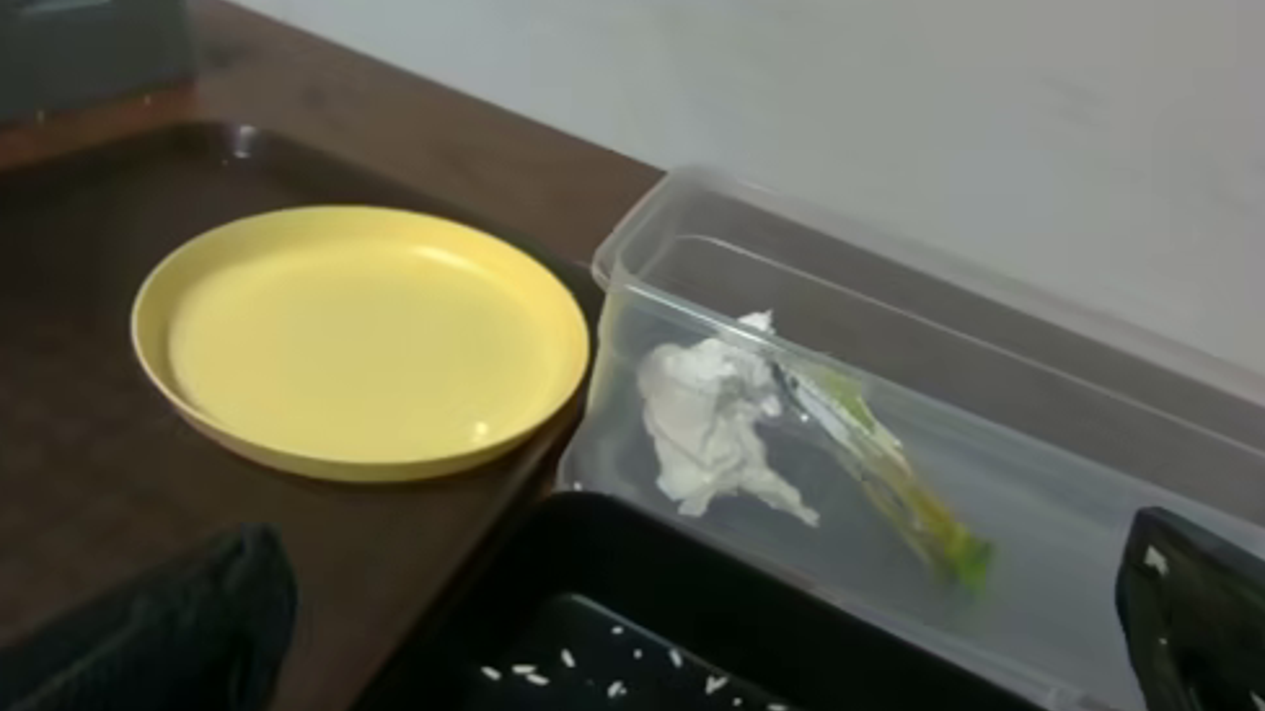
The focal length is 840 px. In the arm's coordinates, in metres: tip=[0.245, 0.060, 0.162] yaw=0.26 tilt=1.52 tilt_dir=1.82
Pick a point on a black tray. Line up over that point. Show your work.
Black tray: pixel (596, 570)
Where the gripper would land: below the picture
Error right in the picture ≈ 0.003 m
Error up in the picture ≈ 0.140 m
Picture right, in the arm's axes = (cos(yaw), sin(yaw)) = (cos(0.26), sin(0.26)) = (0.966, 0.257)
Picture up, in the arm's axes = (-sin(yaw), cos(yaw)) = (-0.257, 0.966)
Move = error right × picture right + error up × picture up = 0.003 × (0.966, 0.257) + 0.140 × (-0.257, 0.966) = (-0.033, 0.136) m
Target = tip + move = (0.245, 0.060) + (-0.033, 0.136) = (0.212, 0.196) m
Distance to move = √((-0.033)² + 0.136²) = 0.140 m
Lined up already (within 0.02 m)? 0.140 ≥ 0.02, so no
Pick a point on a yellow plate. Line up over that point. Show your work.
Yellow plate: pixel (360, 339)
Where the gripper would land: below the picture
Error right in the picture ≈ -0.115 m
Error up in the picture ≈ 0.248 m
Picture right, in the arm's axes = (cos(yaw), sin(yaw)) = (cos(0.26), sin(0.26)) = (0.966, 0.257)
Picture up, in the arm's axes = (-sin(yaw), cos(yaw)) = (-0.257, 0.966)
Move = error right × picture right + error up × picture up = -0.115 × (0.966, 0.257) + 0.248 × (-0.257, 0.966) = (-0.175, 0.210) m
Target = tip + move = (0.245, 0.060) + (-0.175, 0.210) = (0.070, 0.270) m
Distance to move = √((-0.175)² + 0.210²) = 0.273 m
Lined up already (within 0.02 m)? 0.273 ≥ 0.02, so no
